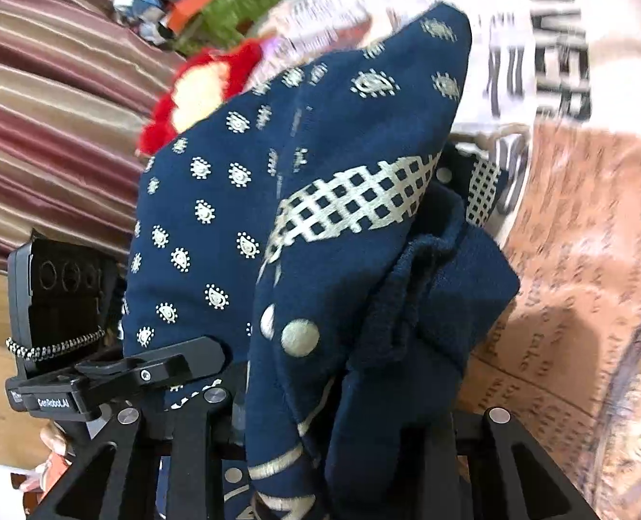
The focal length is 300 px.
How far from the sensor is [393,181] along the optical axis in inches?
2.63

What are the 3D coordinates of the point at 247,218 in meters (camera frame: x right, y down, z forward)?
(-0.031, -0.018, 0.123)

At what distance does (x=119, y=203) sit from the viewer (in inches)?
49.60

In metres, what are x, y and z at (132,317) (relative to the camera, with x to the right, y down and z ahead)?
(-0.100, 0.031, 0.132)

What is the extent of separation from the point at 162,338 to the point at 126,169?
150.4cm

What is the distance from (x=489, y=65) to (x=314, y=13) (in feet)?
0.941

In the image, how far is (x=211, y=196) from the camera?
0.126 m

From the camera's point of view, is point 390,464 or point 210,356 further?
point 210,356

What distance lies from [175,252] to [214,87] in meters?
0.402

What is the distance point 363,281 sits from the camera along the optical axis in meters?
0.064

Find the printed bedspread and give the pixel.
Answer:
[597, 207]

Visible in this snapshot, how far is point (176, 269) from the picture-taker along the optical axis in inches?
5.08

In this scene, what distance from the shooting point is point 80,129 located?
0.998m

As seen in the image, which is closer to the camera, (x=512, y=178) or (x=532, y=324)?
(x=532, y=324)

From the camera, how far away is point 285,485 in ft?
0.199

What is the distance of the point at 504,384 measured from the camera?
0.392ft

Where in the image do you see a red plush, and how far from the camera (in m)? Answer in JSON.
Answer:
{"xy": [199, 92], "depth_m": 0.403}

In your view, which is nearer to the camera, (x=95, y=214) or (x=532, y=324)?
(x=532, y=324)

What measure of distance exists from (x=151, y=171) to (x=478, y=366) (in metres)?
0.208
